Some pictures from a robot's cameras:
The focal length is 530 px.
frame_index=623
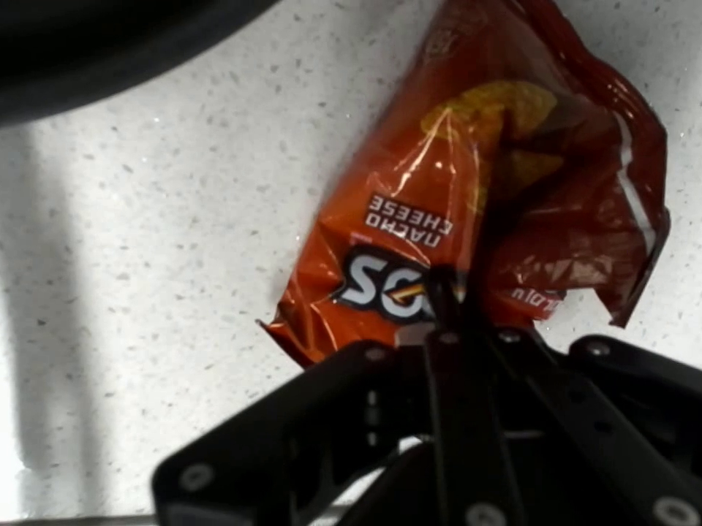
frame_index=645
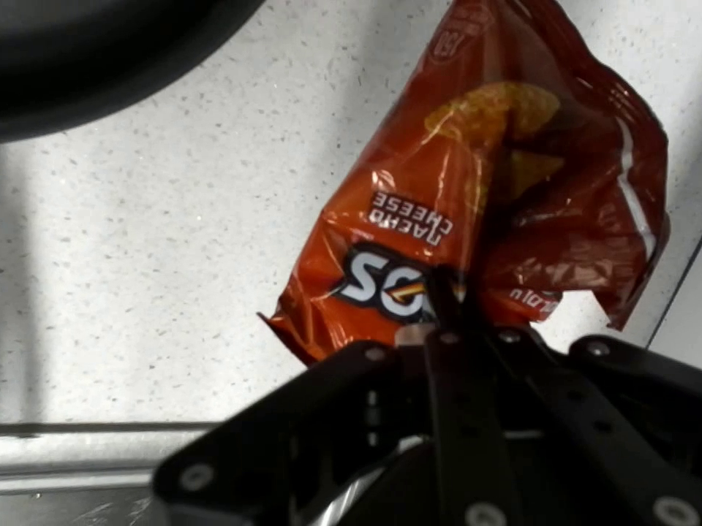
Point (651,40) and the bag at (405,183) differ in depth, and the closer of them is the bag at (405,183).
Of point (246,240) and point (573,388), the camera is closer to point (573,388).
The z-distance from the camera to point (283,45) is 24.5 centimeters.
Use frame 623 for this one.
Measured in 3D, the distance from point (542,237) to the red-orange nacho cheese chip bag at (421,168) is 4.0 centimeters.
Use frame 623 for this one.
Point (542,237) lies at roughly 15.2 centimeters from the camera.
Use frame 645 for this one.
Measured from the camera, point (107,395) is 29.0 centimeters away.
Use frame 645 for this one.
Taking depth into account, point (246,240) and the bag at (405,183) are 14.6 centimeters apart.
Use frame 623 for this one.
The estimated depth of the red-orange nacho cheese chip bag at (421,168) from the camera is 14.8 centimeters.
